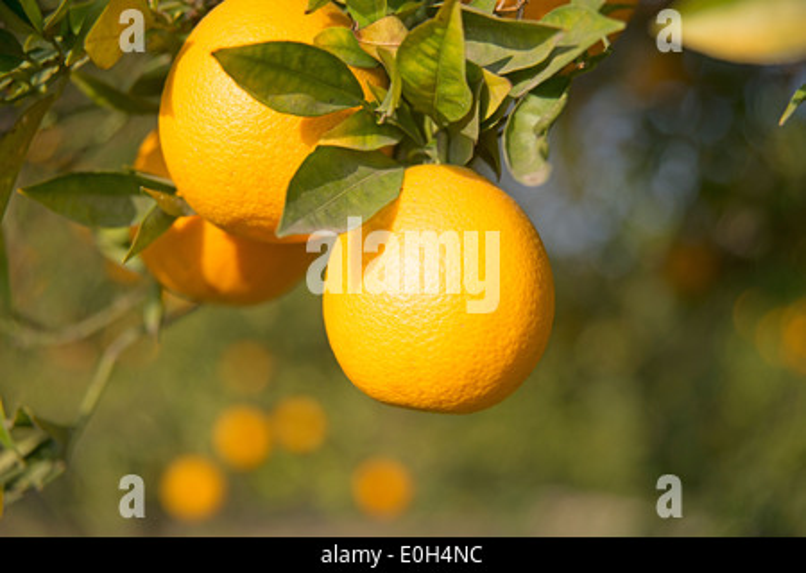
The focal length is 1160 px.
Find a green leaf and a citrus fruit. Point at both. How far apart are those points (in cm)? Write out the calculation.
Green leaf: pixel (292, 77), depth ≈ 37.5 cm
Citrus fruit: pixel (443, 305), depth ≈ 38.0 cm
Difference across the image ≈ 8.8 cm
Depth difference = 38.0 - 37.5 = 0.5 cm
Straight-line distance = sqrt(difference across the image^2 + depth difference^2) = sqrt(8.8^2 + 0.5^2) = 8.8 cm
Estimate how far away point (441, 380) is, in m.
0.388
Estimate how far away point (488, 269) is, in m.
0.379
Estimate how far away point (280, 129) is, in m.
0.392
